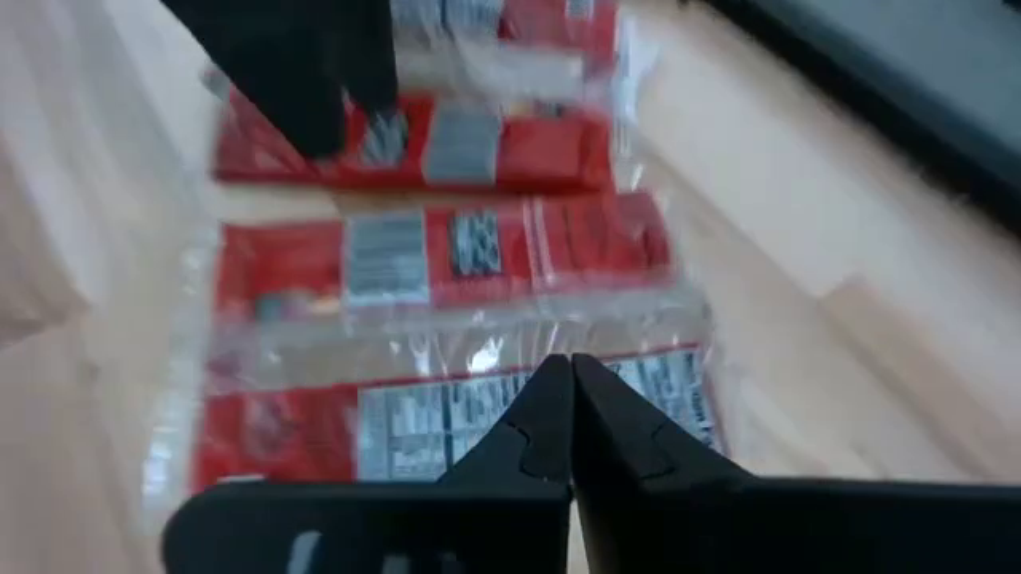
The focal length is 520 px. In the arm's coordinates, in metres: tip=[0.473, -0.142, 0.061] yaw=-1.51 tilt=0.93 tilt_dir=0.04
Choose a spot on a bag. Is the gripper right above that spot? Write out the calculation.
Bag: pixel (465, 405)
Where the gripper would land: (546, 458)
Offset right in the picture ≈ -0.025 m
Offset up in the picture ≈ 0.012 m
Picture right, in the arm's axes = (cos(yaw), sin(yaw)) = (cos(-1.51), sin(-1.51)) = (0.061, -0.998)
Picture up, in the arm's axes = (-sin(yaw), cos(yaw)) = (0.998, 0.061)
Move = offset right × picture right + offset up × picture up = -0.025 × (0.061, -0.998) + 0.012 × (0.998, 0.061) = (0.010, 0.026) m
New position = tip + move = (0.473, -0.142) + (0.010, 0.026) = (0.483, -0.116) m
Length of the move = √(0.010² + 0.026²) = 0.028 m
Lined up (within 0.02 m)? 0.028 ≥ 0.02, so no
